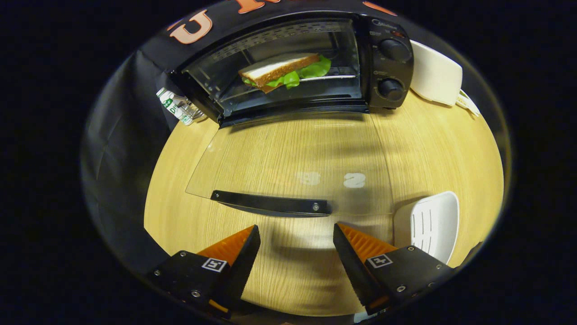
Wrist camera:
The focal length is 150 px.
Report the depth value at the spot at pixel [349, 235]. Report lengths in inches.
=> 4.4 in
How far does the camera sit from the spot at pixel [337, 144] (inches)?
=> 7.4 in
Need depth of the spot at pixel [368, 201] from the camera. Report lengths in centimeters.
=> 14.8 cm
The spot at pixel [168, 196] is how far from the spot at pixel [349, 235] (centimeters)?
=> 40.0 cm
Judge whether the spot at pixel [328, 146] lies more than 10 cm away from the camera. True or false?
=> true
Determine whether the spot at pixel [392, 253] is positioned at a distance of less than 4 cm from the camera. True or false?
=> false
